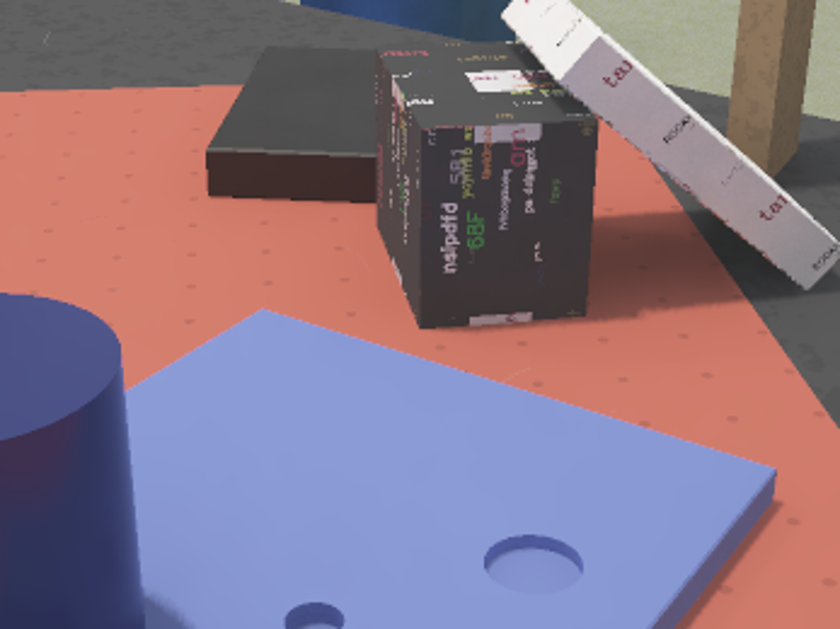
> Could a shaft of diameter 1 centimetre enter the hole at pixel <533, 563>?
Yes.
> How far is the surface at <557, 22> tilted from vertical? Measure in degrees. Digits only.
41
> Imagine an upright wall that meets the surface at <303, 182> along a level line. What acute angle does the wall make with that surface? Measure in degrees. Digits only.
0
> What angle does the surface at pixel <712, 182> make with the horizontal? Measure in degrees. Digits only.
90
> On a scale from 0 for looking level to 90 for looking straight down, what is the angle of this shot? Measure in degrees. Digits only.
27
